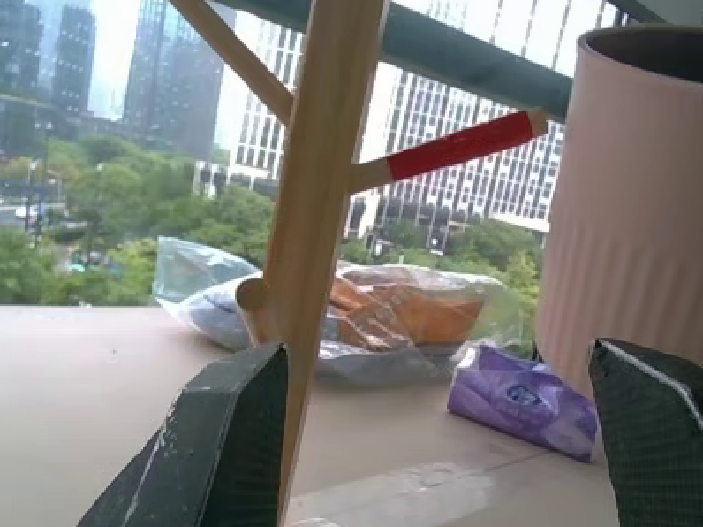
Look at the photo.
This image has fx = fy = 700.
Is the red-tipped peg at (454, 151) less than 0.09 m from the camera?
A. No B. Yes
A. No
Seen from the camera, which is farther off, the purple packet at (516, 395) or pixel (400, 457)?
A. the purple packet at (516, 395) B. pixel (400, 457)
A. the purple packet at (516, 395)
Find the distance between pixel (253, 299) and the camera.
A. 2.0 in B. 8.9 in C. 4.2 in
B. 8.9 in
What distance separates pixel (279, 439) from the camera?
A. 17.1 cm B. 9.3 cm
B. 9.3 cm
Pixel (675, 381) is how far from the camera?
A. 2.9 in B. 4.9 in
A. 2.9 in
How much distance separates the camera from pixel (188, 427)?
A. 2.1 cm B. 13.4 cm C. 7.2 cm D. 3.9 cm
C. 7.2 cm
